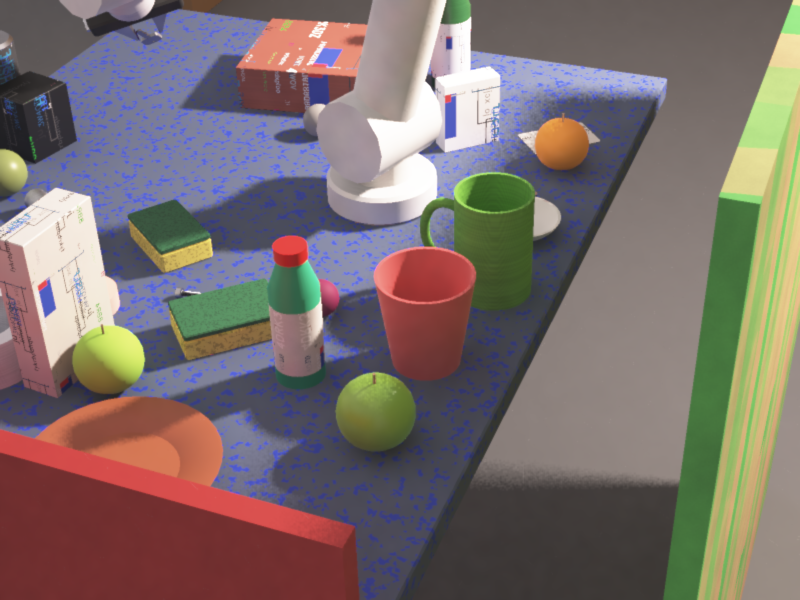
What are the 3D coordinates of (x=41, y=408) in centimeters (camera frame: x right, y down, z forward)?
(-32.5, 9.8, 116.7)

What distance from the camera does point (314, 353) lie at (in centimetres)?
116.4

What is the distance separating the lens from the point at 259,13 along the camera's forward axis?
142.39 inches

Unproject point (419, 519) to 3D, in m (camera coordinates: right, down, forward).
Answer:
(0.016, 0.177, 1.041)

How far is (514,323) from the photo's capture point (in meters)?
1.256

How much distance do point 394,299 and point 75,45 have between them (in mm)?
2587

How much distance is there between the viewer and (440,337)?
1151 mm

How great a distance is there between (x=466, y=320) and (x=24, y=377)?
0.409 meters

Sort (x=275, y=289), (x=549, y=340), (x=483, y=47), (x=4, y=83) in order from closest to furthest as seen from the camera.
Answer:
(x=275, y=289) < (x=4, y=83) < (x=549, y=340) < (x=483, y=47)

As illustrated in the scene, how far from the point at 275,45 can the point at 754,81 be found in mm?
1858

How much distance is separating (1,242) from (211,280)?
0.913 ft

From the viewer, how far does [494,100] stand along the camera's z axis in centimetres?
152.7

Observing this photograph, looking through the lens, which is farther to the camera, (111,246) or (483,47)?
(483,47)

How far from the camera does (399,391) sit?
42.70 inches

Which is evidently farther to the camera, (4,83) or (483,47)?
(483,47)

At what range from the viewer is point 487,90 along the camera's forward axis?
4.972ft

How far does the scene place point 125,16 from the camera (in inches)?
56.72
